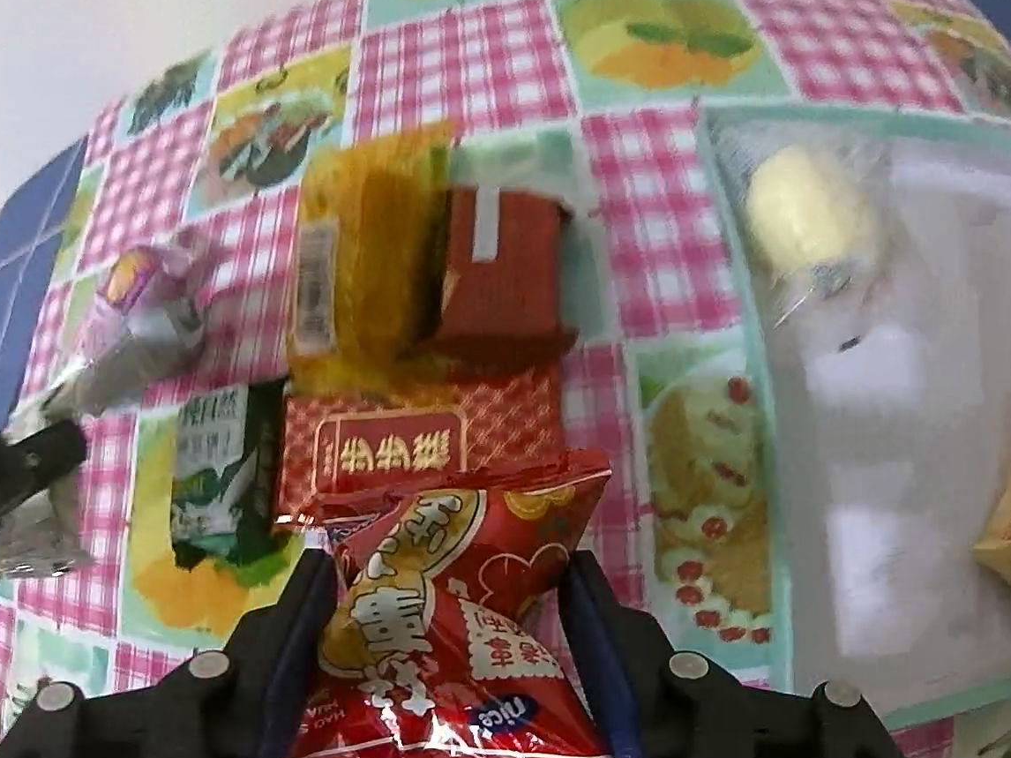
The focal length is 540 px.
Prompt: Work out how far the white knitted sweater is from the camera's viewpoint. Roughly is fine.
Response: not in view

Prompt: At which pixel can you see a green biscuit packet, and how far away, in centimeters?
Response: column 220, row 477, 20 centimeters

Prompt: Find a red snack bag and give the pixel.
Response: column 459, row 627

Prompt: Please tell me the depth of the red patterned packet at column 423, row 441 as seen from the camera. Roughly is fine.
Response: 19 centimeters

